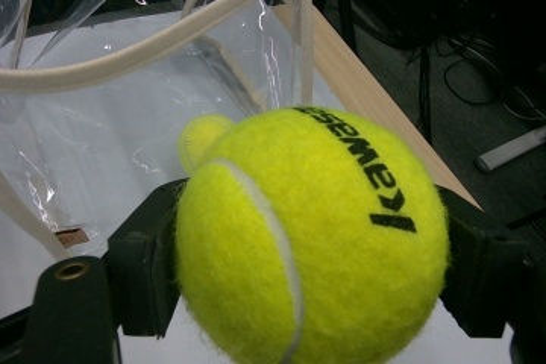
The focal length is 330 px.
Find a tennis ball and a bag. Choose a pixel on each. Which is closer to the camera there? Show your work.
Tennis ball: at (311, 244), depth: about 5.8 cm
Bag: at (52, 132), depth: about 34.1 cm
Comparison: 5.8 < 34.1
Closer to the camera: tennis ball
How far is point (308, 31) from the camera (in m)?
0.249
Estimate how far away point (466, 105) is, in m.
1.426
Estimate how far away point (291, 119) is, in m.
0.073
